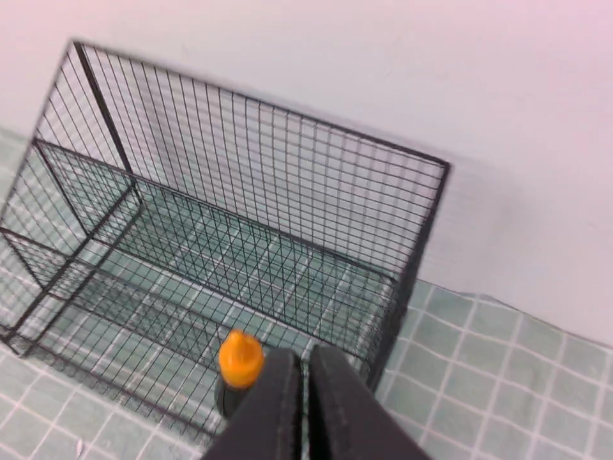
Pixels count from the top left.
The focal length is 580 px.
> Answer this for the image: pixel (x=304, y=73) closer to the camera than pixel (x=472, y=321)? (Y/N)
Y
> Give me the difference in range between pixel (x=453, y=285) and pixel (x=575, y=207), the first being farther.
16.3 cm
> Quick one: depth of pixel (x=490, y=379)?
60.2 cm
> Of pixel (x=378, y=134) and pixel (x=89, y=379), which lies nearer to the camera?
pixel (x=378, y=134)
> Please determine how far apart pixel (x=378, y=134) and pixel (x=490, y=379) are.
28.1 cm
